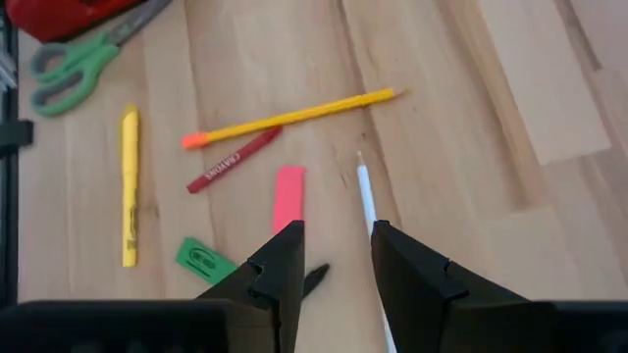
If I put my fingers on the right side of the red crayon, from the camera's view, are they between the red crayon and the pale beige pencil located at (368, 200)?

yes

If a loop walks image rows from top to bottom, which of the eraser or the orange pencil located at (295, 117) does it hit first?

the orange pencil

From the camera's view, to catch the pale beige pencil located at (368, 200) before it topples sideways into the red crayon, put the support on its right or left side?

left

